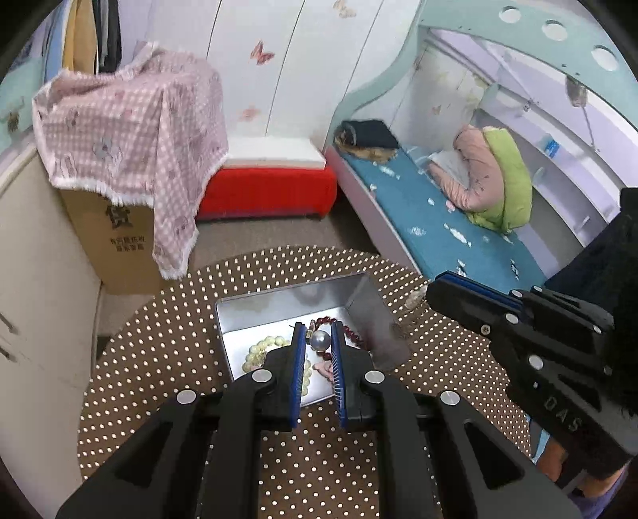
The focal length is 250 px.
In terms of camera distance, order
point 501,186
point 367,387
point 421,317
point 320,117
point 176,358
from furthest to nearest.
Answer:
1. point 320,117
2. point 501,186
3. point 421,317
4. point 176,358
5. point 367,387

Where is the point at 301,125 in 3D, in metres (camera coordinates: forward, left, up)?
(1.300, 0.114, 0.854)

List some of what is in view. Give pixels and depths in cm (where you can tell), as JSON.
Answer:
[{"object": "red bench", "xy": [271, 187], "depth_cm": 117.7}, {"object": "open silver metal box", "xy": [279, 307], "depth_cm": 22.4}, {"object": "pale green bead bracelet", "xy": [263, 351]}, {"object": "pink checked cloth", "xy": [132, 143], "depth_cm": 41.0}, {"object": "blue cover", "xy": [439, 223], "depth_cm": 106.8}, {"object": "dark red bead bracelet", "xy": [350, 333]}]

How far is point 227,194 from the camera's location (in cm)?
110.7

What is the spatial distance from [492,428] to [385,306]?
6.66 inches

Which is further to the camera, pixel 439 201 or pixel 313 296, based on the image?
pixel 439 201

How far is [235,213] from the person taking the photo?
1.218 meters

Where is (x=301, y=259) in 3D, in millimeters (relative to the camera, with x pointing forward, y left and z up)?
(316, 24, 11)

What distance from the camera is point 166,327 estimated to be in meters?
0.213

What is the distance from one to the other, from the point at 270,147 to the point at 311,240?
56.2 centimetres

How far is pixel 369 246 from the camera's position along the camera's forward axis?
4.795 feet

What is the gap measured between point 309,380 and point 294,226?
1.241 m

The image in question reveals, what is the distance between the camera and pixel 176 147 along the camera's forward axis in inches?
20.24

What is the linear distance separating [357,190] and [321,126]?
53.7 centimetres

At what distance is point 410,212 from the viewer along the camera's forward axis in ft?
3.439

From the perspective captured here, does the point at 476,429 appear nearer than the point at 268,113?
Yes

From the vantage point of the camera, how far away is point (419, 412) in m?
0.066

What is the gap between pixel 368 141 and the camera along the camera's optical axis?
1210 millimetres
